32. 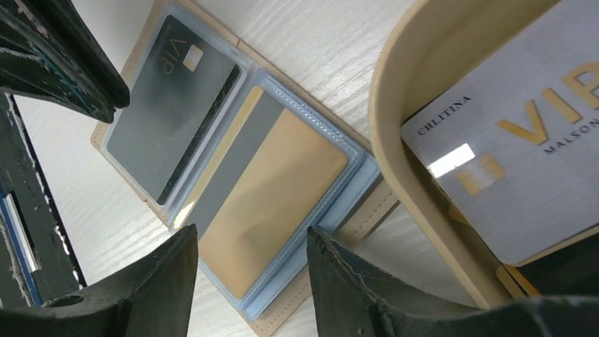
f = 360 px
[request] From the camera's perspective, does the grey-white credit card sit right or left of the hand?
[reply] left
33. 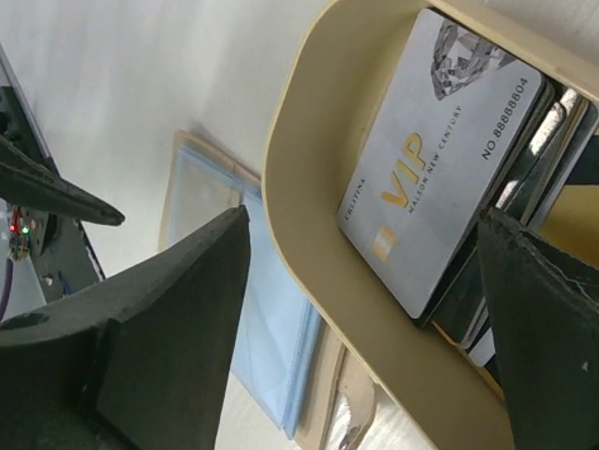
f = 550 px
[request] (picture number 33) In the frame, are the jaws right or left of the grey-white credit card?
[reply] left
